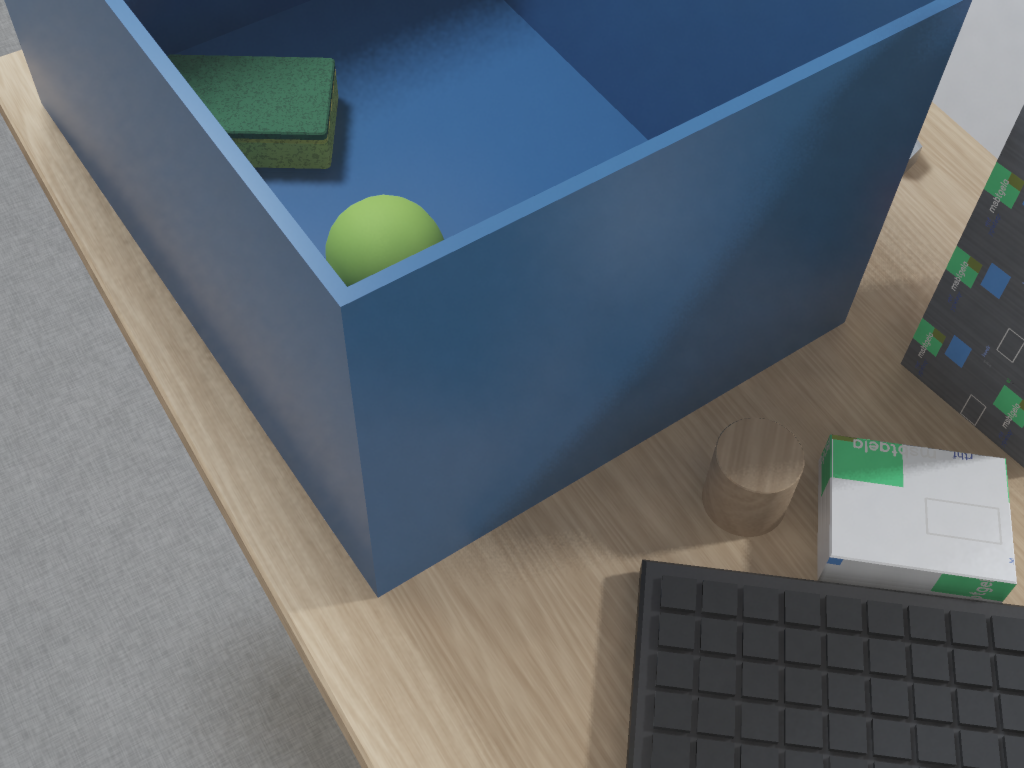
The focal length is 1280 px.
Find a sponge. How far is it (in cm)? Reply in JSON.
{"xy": [269, 105], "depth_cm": 74.2}
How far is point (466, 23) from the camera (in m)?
0.835
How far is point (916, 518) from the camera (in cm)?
60.4
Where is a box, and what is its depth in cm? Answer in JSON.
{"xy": [914, 520], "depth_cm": 60.3}
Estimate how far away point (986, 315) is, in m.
0.618
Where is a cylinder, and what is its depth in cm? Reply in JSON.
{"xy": [752, 476], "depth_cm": 59.5}
